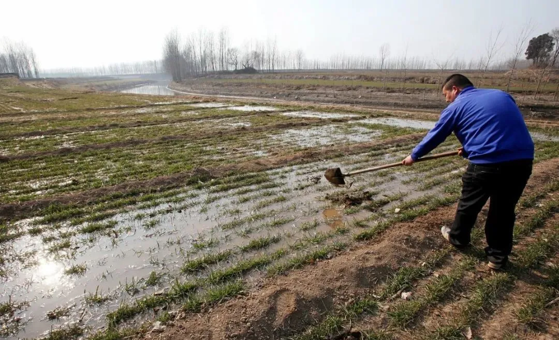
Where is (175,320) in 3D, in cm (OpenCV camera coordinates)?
(-115, 167, 321)

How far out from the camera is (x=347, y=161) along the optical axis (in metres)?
9.38

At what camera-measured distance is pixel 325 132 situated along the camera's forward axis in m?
14.2

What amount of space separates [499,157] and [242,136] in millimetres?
10938

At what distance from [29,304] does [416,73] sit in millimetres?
68045

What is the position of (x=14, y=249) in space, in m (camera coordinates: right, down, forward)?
(-4.38, 1.32, 4.77)

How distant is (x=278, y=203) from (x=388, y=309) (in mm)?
3484

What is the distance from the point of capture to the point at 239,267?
4.06 meters

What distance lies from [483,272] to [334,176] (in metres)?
3.27

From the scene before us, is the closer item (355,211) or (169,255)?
(169,255)

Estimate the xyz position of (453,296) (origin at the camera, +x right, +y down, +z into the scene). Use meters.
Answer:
(2.07, 1.50, 3.43)

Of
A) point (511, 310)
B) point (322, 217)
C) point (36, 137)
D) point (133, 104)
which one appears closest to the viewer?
point (511, 310)

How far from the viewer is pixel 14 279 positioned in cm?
410

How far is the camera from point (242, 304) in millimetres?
3322

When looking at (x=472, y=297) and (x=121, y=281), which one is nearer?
(x=472, y=297)

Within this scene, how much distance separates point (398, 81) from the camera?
47188mm

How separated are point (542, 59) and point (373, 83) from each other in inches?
876

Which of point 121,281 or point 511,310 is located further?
point 121,281

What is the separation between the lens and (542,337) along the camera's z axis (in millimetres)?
2855

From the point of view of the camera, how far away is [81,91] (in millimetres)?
46969

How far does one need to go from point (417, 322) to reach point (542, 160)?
30.0ft

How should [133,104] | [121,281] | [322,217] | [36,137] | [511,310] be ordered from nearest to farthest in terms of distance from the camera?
[511,310] < [121,281] < [322,217] < [36,137] < [133,104]

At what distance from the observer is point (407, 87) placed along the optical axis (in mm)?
38000
